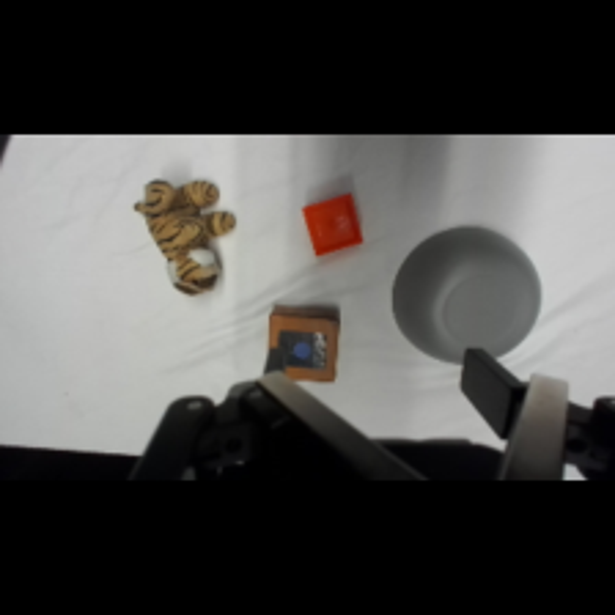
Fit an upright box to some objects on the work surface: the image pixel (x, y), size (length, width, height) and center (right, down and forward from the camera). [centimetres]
1. gray bowl: [462, 289], [15.6, 14.7, 6.7], [18.3, -1.7, 39.8] cm
2. tiger plush toy: [179, 229], [13.5, 8.9, 6.2], [-13.6, -9.1, 40.4] cm
3. brown box: [284, 319], [9.4, 8.8, 3.6], [-0.3, 4.7, 44.4] cm

